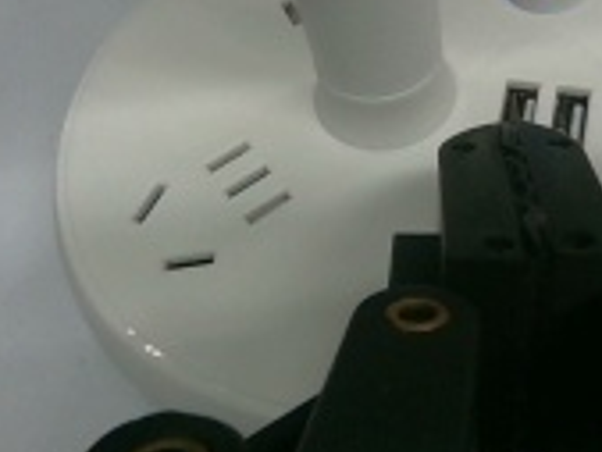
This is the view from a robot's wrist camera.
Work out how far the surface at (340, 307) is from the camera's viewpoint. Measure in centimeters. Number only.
11.4
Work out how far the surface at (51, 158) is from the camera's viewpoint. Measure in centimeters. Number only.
18.2
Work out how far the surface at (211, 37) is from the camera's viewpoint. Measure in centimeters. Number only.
14.9
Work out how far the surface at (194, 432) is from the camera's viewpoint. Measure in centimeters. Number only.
6.4
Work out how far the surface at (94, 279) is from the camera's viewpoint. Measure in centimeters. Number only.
12.8
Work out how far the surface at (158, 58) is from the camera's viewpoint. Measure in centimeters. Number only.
15.0
